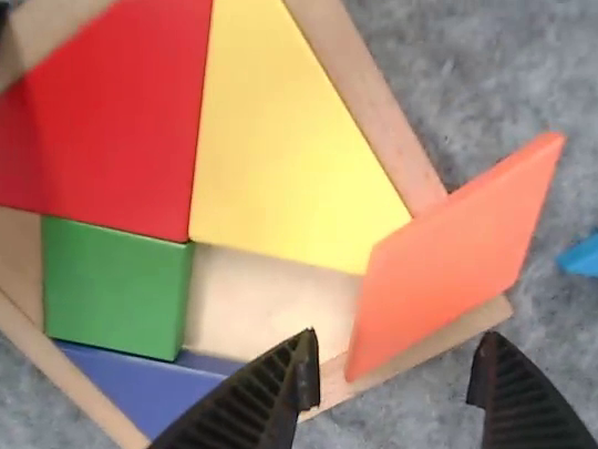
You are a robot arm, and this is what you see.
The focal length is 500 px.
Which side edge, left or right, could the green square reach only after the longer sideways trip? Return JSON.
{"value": "right"}
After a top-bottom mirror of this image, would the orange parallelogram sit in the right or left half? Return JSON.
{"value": "right"}
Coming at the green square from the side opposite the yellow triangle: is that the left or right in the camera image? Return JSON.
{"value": "left"}
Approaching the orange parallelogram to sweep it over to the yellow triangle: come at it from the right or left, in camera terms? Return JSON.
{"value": "right"}
